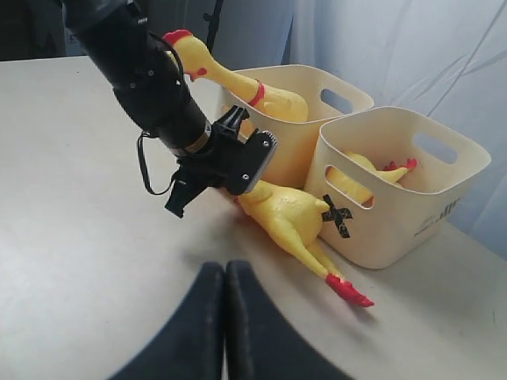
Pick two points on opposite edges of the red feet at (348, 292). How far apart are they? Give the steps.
True size ≈ 5.7 cm
Endpoints: (328, 275), (365, 307)
Apparent size = √((365 - 328)² + (307 - 275)²) = 49 px
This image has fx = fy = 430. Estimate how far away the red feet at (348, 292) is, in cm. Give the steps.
Distance from the camera = focal length × true size / apparent size = 430 × 5.7 / 49 = 50.0 cm
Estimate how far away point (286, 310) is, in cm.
50.5
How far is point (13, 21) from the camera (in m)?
1.801
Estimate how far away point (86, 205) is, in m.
0.594
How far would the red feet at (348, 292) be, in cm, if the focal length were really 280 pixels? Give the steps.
Distance from the camera = focal length × true size / apparent size = 280 × 5.7 / 49 = 32.6 cm
